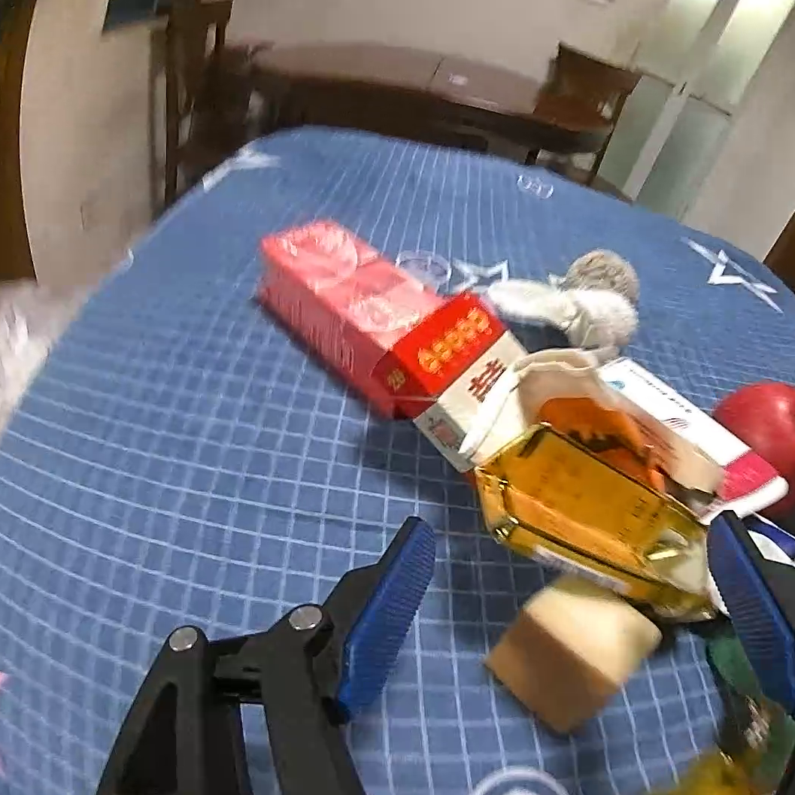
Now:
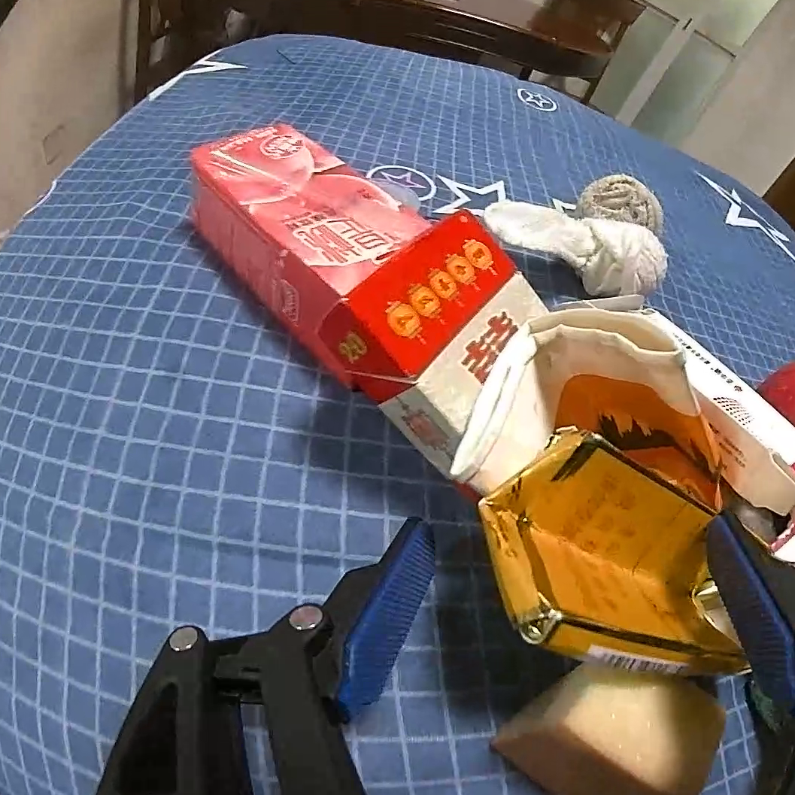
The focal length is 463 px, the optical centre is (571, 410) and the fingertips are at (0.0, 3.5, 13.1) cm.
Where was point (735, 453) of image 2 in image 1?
[671, 451]
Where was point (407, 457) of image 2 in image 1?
[432, 464]
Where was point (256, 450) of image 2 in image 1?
[323, 455]
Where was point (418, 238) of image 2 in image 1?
[437, 309]
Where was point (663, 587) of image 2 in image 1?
[607, 535]
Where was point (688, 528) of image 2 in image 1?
[627, 498]
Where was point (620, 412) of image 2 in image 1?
[582, 426]
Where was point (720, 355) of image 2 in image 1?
[686, 391]
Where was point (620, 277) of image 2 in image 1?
[597, 335]
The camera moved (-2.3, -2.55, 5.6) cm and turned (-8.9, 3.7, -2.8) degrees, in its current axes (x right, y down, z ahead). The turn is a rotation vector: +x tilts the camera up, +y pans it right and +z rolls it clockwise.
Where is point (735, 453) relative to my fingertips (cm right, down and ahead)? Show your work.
Same point in image 1: (671, 451)
Lens distortion: small
Corrected for the turn = (671, 451) rotated by (8.9, -3.7, 2.8) degrees = (640, 383)
Shift in x = 640 - 735 = -95 px
Pixels from centre = 640 - 571 = 69 px
Depth = (focal length * move right - pixels from centre * move ahead) / shift = (463 * (-2.3) - 69 * 5.6) / (-95) = (-1064.9 - 386.4) / (-95) = -1451.3 / (-95) = 15.3 cm
Right of the camera ≈ 5.7 cm
Down from the camera ≈ 1.5 cm
From the fingertips = (right, down, depth) - fingertips = (5.7, 1.5, 15.3) - (0.0, 3.5, 13.1) = (5.7, -2.0, 2.2) cm
Is that point where the fingertips would close? no
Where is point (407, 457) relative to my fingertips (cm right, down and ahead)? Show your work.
Same point in image 1: (432, 464)
Lens distortion: small
Corrected for the turn = (432, 464) rotated by (8.9, -3.7, 2.8) degrees = (399, 385)
Shift in y = 385 - 457 = -72 px
Pixels from centre = 385 - 410 = -25 px
Depth = (focal length * move down - pixels from centre * move ahead) / shift = (463 * (-2.55) - (-25) * 5.6) / (-72) = (-1180.65 - (-140)) / (-72) = -1040.65 / (-72) = 14.5 cm
Right of the camera ≈ -5.4 cm
Down from the camera ≈ 1.6 cm
From the fingertips = (right, down, depth) - fingertips = (-5.4, 1.6, 14.5) - (0.0, 3.5, 13.1) = (-5.4, -1.9, 1.4) cm
Is that point where the fingertips would close? no
